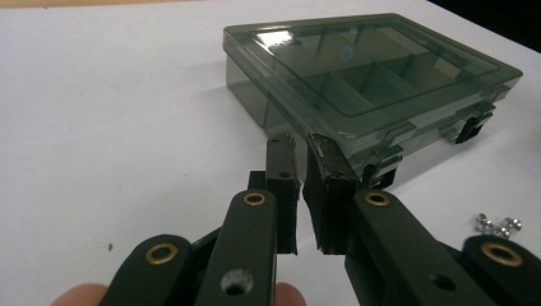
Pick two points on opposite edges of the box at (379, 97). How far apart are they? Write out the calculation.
Physical span ≈ 20.9 cm
Opposite edges: (225, 28), (468, 138)
Span in pixels = sqrt((468 - 225)^2 + (138 - 28)^2) = 267 px
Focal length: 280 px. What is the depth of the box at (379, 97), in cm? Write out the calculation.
Depth = focal length * physical span / span in pixels = 280 * 20.9 / 267 = 21.9 cm
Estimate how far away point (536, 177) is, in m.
0.22
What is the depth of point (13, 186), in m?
0.14
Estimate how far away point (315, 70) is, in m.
0.19
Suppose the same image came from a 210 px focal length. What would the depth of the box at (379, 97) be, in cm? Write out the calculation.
Depth = focal length * physical span / span in pixels = 210 * 20.9 / 267 = 16.4 cm
